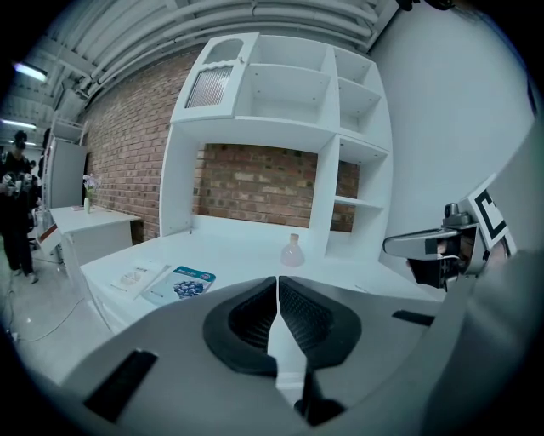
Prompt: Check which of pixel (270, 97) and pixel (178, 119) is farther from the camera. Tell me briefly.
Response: Pixel (270, 97) is the more distant one.

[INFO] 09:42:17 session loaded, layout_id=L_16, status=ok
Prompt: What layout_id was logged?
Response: L_16

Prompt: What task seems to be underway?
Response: A gripper seems to be approaching a desk, perhaps to handle an item on it.

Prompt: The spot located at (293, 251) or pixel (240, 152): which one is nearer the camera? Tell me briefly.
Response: That's the spot located at (293, 251).

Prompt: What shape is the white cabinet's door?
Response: Roughly rectangular

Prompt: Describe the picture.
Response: A fisheye view from a gripper shows a white desk with a shelving hutch against a brick wall, with booklets and a small pinkish bottle on the desktop.

